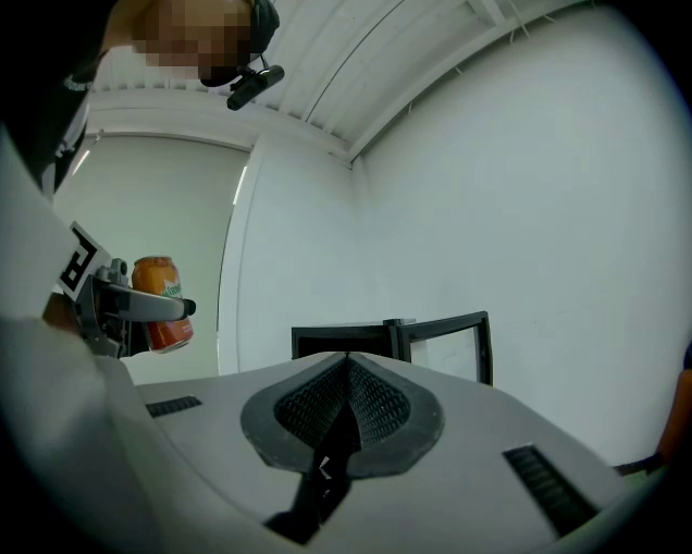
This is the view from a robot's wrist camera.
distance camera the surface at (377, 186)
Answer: about 137.6 centimetres
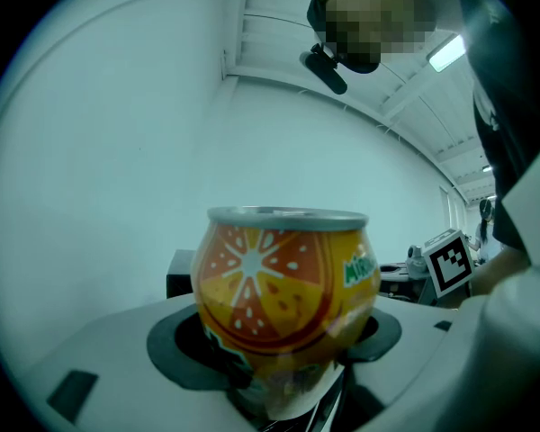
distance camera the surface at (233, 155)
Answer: about 97.4 centimetres
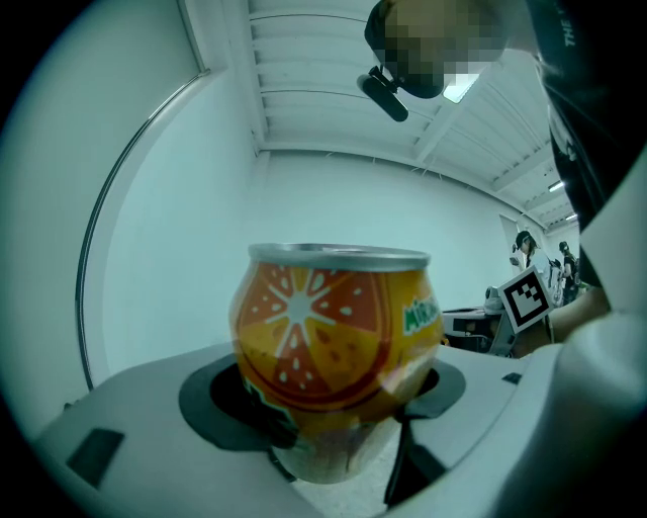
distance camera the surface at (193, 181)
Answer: about 65.7 centimetres
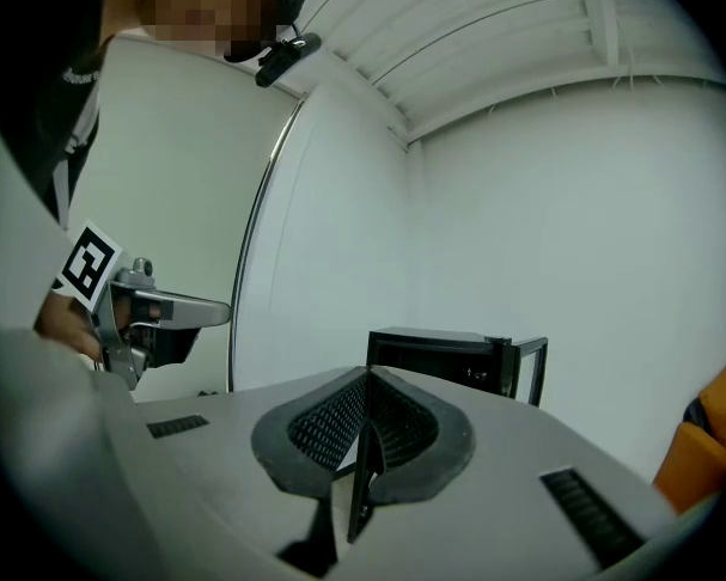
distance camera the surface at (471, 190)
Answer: about 105.7 centimetres
